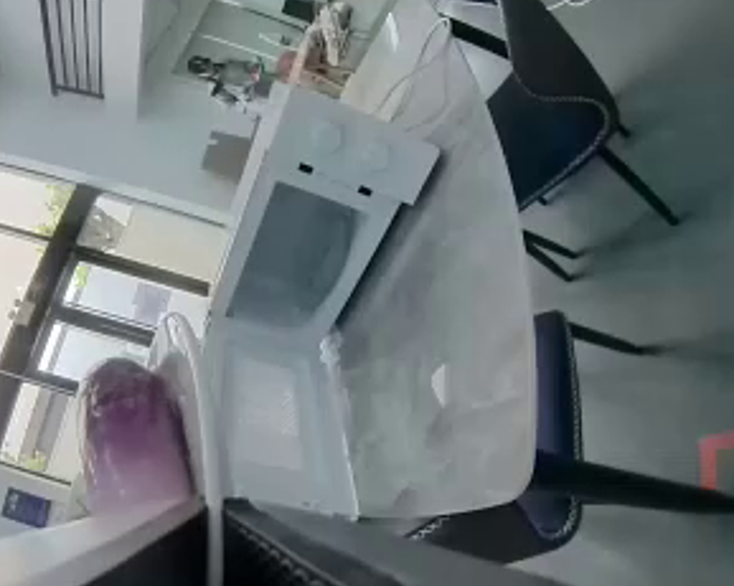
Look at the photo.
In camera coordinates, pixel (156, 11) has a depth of 323.6 centimetres.
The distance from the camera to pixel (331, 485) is 50.5 centimetres.
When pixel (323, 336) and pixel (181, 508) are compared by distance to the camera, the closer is pixel (181, 508).
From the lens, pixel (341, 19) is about 257.7 centimetres away.
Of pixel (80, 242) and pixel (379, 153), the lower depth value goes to pixel (379, 153).
